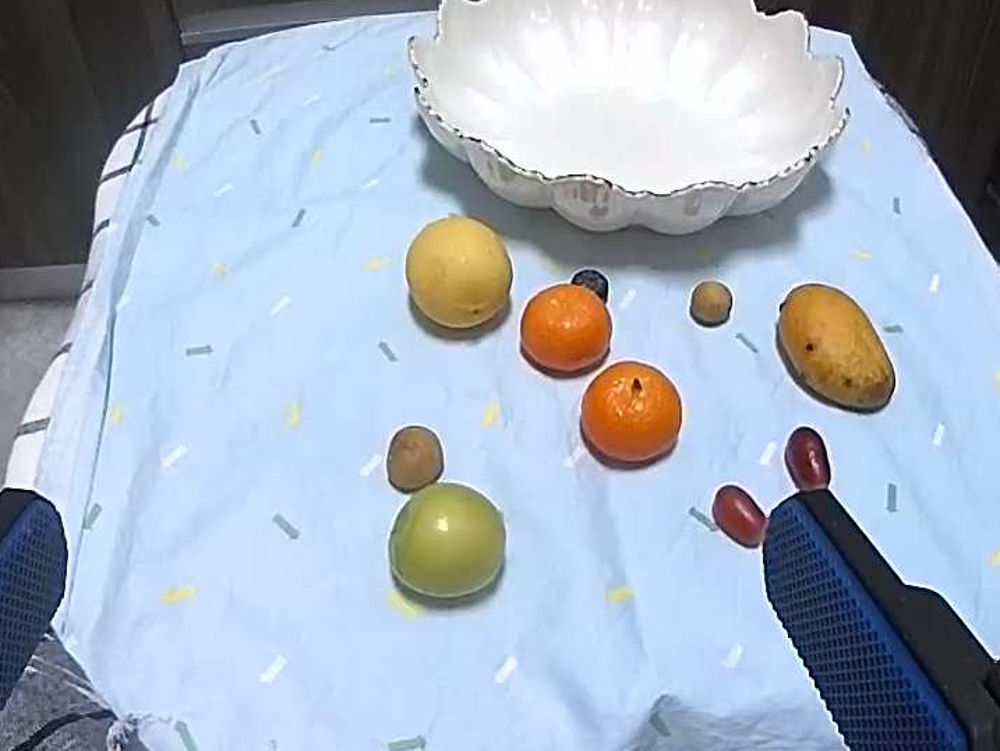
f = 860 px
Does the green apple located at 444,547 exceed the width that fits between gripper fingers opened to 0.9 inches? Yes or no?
Yes.
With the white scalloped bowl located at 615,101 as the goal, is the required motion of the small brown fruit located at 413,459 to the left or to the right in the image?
Right.
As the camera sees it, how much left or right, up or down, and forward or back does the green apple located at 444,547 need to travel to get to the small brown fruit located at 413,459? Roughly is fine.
Left: 0 inches, up: 1 inch and forward: 2 inches.
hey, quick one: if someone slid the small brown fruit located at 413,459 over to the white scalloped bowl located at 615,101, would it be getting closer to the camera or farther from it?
Farther.
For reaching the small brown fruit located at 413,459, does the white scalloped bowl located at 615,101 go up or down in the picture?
Down.
